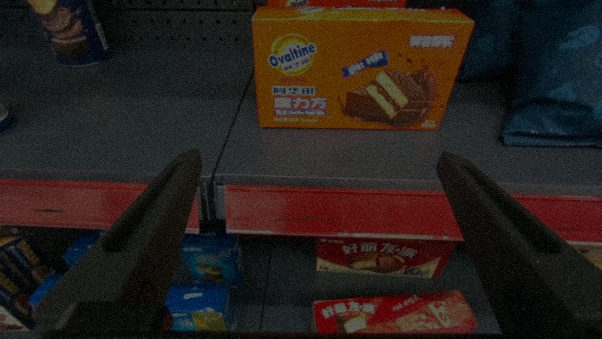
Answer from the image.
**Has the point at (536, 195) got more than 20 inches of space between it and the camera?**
nope

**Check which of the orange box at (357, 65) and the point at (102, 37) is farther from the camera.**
point at (102, 37)

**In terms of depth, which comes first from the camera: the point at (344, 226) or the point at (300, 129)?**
point at (344, 226)

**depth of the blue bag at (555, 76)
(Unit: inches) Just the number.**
10.5

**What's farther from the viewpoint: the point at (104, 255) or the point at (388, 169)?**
point at (388, 169)

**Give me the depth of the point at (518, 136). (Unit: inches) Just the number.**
11.3

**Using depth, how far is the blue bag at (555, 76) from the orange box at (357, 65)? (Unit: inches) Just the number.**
6.8

